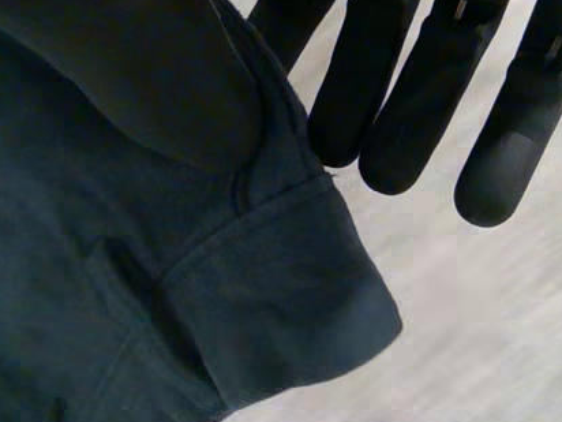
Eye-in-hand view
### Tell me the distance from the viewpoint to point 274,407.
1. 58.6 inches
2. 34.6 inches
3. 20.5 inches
3. 20.5 inches

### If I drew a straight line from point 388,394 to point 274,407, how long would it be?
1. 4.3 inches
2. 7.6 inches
1. 4.3 inches

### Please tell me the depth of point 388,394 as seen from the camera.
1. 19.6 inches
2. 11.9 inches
1. 19.6 inches

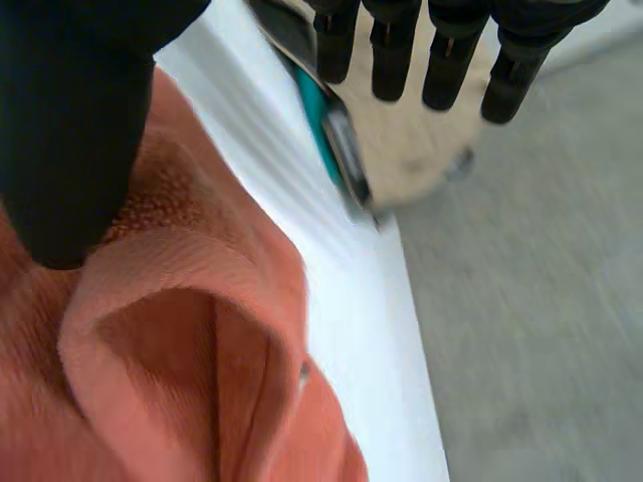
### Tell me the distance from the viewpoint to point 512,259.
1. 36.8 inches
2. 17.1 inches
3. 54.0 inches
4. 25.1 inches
4. 25.1 inches

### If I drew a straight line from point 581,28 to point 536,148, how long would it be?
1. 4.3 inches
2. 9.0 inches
2. 9.0 inches

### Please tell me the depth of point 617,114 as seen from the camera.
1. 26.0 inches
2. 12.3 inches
1. 26.0 inches

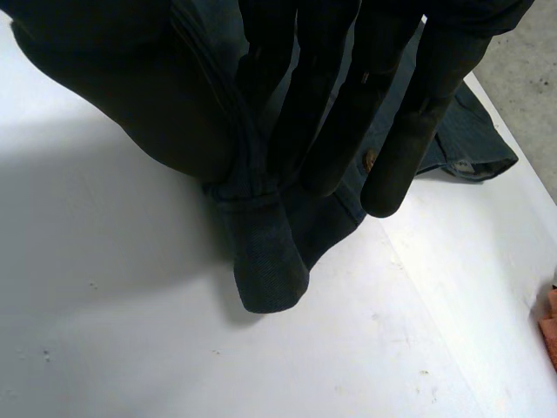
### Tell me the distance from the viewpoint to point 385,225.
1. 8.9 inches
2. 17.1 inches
1. 8.9 inches

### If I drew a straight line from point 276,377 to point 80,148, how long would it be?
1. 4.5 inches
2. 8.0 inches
1. 4.5 inches

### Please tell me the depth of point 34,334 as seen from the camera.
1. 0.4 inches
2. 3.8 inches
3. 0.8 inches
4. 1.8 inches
2. 3.8 inches

